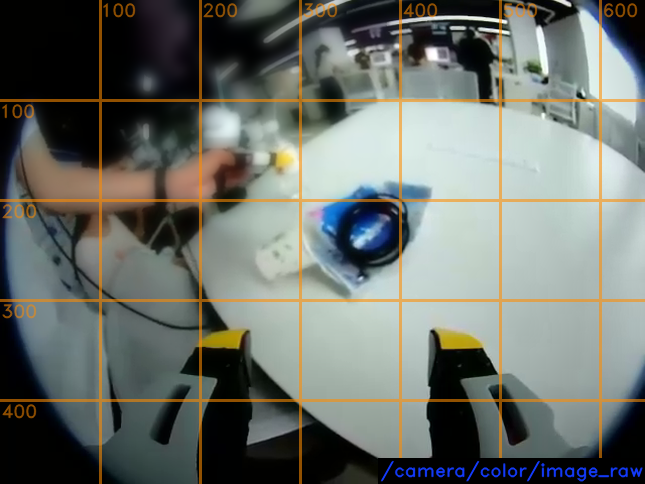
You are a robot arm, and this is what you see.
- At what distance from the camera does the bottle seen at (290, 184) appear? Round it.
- Looking through the camera, the bottle seen at (290, 184) is about 17 inches away.
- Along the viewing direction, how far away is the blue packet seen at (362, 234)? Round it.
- By my estimate, the blue packet seen at (362, 234) is 12 inches from the camera.
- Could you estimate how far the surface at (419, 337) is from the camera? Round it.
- The distance from the camera to the surface at (419, 337) is 8 inches.
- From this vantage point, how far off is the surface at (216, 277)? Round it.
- In camera coordinates, the surface at (216, 277) has a depth of 14 inches.
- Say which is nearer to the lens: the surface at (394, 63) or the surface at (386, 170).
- For the surface at (394, 63) versus the surface at (386, 170), closer to the camera is the surface at (386, 170).
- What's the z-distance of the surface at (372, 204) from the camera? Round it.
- The surface at (372, 204) lies at roughly 12 inches from the camera.
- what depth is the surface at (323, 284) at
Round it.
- The scene depth at the surface at (323, 284) is 11 inches.
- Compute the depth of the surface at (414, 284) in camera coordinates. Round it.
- From the viewpoint of this photo, the surface at (414, 284) is 9 inches away.
